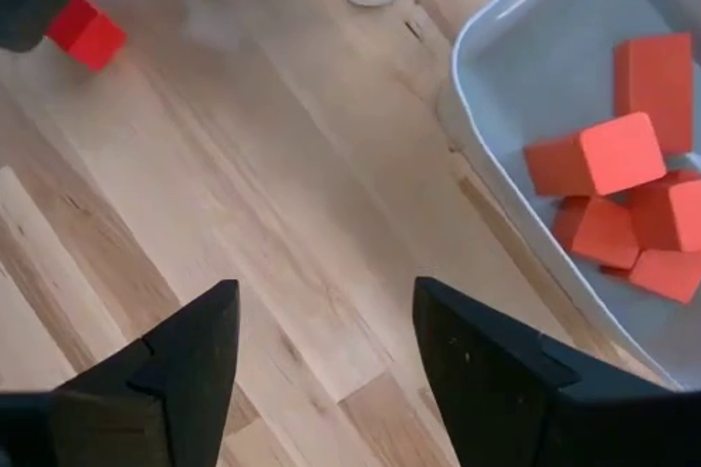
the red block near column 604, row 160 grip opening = 1.2 inches
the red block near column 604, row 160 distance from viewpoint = 7.7 inches
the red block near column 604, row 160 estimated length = 2.5 inches
